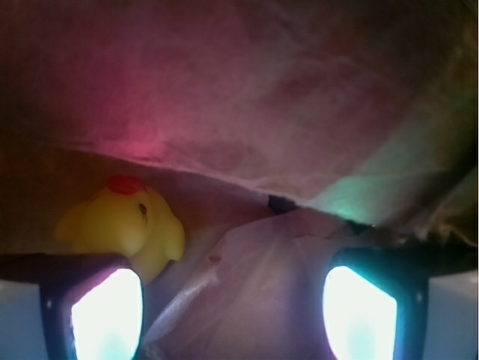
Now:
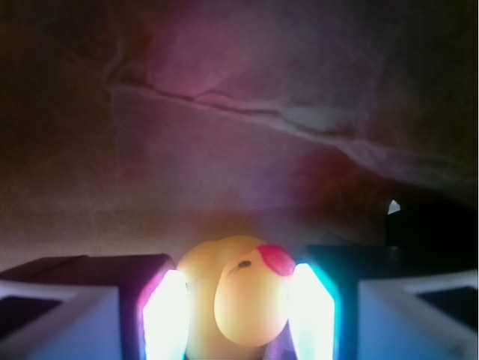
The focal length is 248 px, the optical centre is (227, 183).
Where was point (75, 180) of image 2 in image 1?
out of view
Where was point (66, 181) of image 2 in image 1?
out of view
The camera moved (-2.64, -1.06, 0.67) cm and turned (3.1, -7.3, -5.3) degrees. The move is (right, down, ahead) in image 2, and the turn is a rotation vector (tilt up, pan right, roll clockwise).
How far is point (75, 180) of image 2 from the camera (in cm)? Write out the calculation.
Match in image 1: out of view, so can't triangulate
Depth ~ 6.5 cm
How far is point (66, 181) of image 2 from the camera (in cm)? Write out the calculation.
Match in image 1: out of view, so can't triangulate
Depth ~ 6.5 cm
